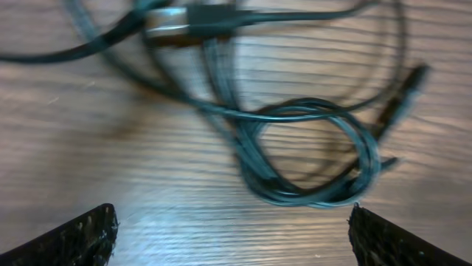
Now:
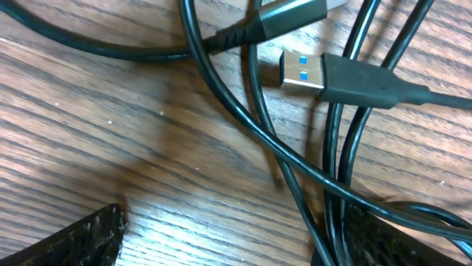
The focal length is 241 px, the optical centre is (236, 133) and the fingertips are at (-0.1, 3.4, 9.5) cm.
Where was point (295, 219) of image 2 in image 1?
[216, 138]
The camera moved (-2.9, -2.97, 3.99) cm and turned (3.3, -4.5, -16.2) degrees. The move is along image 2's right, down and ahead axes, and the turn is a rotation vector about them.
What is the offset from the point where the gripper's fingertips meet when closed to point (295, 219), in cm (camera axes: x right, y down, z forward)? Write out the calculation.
In image 1: (216, 138)
Lens distortion: small
Corrected for the turn = (216, 138) rotated by (-3.3, 4.5, 16.2) degrees = (232, 149)
Shift in y = 149 - 219 = -70 px
Pixels from centre = 149 - 133 = 16 px
Depth = (focal length * move down - pixels from centre * move ahead) / shift = (241 * (-2.97) - 16 * 3.99) / (-70) = (-715.77 - 63.84) / (-70) = -779.61 / (-70) = 11.1 cm
Right of the camera = (x - centre x) * depth / focal length = (295 - 236) * 11.1 / 241 = 2.7 cm
Down from the camera = (y - centre y) * depth / focal length = (219 - 133) * 11.1 / 241 = 4.0 cm
From the fingertips = (right, down, depth) - fingertips = (2.7, 4.0, 11.1) - (-0.1, 3.4, 9.5) = (2.8, 0.6, 1.6) cm
Would the fingertips close on that exact spot? maybe
